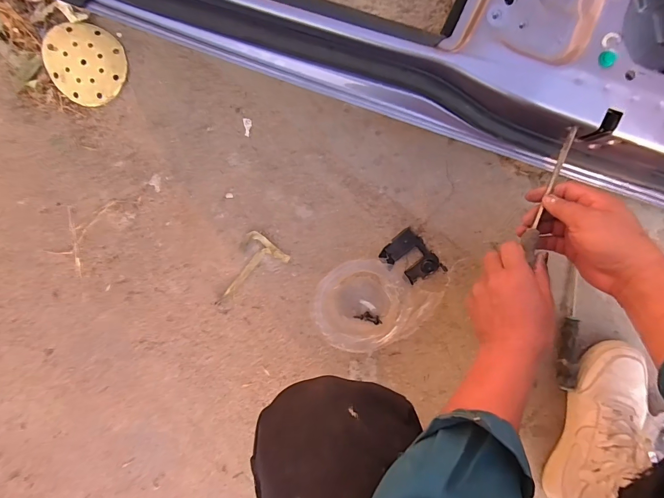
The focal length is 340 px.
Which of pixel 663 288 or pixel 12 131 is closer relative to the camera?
pixel 663 288

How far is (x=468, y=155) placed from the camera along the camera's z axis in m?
0.57

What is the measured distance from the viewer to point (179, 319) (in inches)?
25.67

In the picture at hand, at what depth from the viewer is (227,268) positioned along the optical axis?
629mm

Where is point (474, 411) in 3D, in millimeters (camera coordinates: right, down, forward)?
(134, 153, 323)

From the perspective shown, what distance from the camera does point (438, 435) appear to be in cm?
30.6

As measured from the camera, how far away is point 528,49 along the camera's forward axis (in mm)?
418

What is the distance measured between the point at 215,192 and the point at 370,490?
507 millimetres

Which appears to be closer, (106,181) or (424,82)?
(424,82)

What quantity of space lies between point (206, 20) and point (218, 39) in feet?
0.08

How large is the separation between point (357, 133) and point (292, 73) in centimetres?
16.0

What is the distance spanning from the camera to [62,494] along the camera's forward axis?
2.271ft

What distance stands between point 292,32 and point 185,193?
13.23 inches

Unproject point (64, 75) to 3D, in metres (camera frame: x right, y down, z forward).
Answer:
(-0.475, -0.308, 0.612)

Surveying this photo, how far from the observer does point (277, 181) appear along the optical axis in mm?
610

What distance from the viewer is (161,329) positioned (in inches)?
25.76

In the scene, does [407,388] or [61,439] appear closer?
[407,388]

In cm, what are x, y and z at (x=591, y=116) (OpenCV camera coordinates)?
(32.0, -16.3, 42.6)

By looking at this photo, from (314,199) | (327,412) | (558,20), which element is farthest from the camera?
(314,199)

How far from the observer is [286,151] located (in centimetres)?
60.4

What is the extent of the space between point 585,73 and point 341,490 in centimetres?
52.3

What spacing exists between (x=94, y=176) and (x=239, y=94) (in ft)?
1.05

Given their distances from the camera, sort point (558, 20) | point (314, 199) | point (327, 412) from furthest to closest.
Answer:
1. point (314, 199)
2. point (558, 20)
3. point (327, 412)
